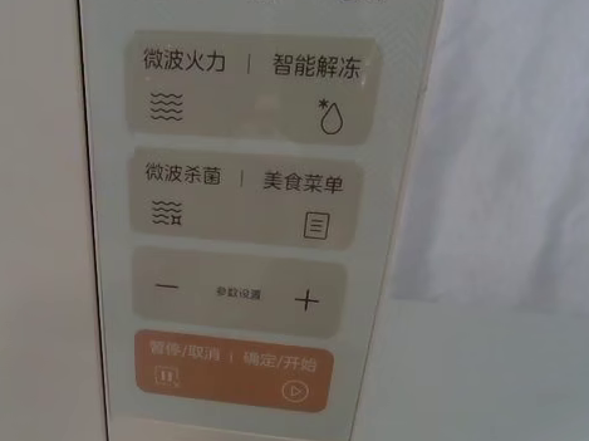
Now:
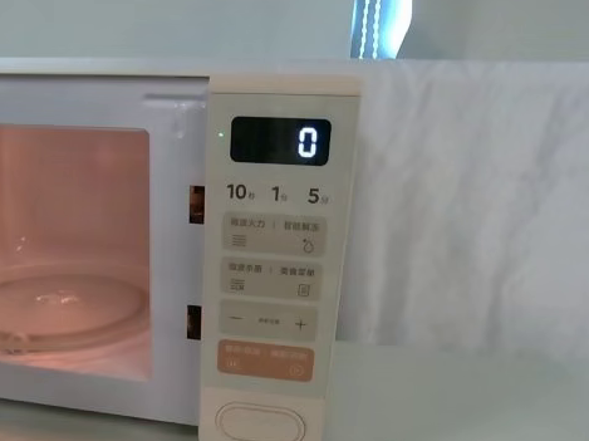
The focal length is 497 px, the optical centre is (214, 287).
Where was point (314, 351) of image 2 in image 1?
[334, 354]
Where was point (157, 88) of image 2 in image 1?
out of view
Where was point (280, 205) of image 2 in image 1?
[264, 9]
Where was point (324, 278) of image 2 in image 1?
[365, 196]
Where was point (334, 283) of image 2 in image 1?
[388, 209]
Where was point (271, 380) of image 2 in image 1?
[245, 407]
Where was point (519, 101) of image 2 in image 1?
out of view
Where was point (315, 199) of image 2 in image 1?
out of view
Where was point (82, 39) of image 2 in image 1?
out of view
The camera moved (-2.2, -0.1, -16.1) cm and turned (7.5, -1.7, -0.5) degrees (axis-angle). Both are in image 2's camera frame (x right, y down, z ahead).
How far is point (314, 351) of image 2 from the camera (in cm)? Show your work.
In image 1: (334, 354)
Lens distortion: small
With the camera's turn undone = (334, 354) rotated by (-7.5, 1.7, 0.5) degrees = (352, 424)
Shift in y = 424 - 351 = 73 px
Pixels from centre = 424 - 287 = 137 px
Depth = (focal length · move down - pixels from centre · move ahead) / shift = (497 · (-0.1) - 137 · (-16.1)) / 73 = (-49.7 - (-2205.7)) / 73 = 2156 / 73 = 29.5 cm
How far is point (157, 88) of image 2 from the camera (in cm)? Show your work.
In image 1: out of view, so can't triangulate
Depth ≈ 26.7 cm
